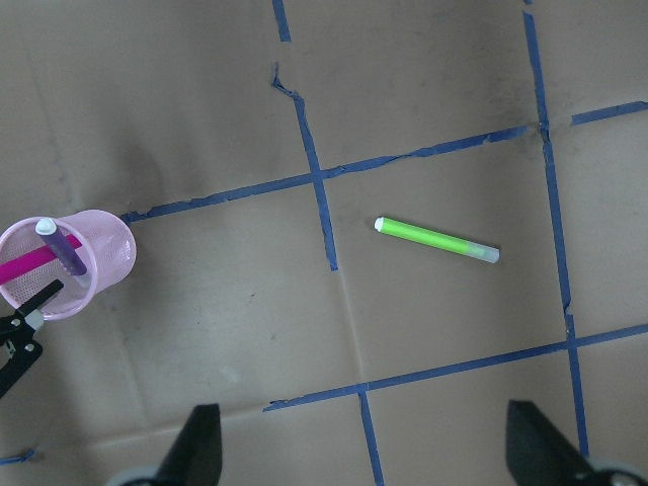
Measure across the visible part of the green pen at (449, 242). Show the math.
True size ≈ 13.7 cm
Edges: (375, 222), (499, 257)
Size in pixels = √((499 - 375)² + (257 - 222)²) = 129 px
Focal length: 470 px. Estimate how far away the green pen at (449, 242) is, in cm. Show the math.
Depth = focal length × true size / size in pixels = 470 × 13.7 / 129 = 49.9 cm
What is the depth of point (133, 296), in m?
0.503
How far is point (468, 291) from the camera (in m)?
0.507
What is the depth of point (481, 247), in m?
0.491
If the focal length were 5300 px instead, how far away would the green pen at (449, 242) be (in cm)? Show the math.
Depth = focal length × true size / size in pixels = 5300 × 13.7 / 129 = 562.9 cm
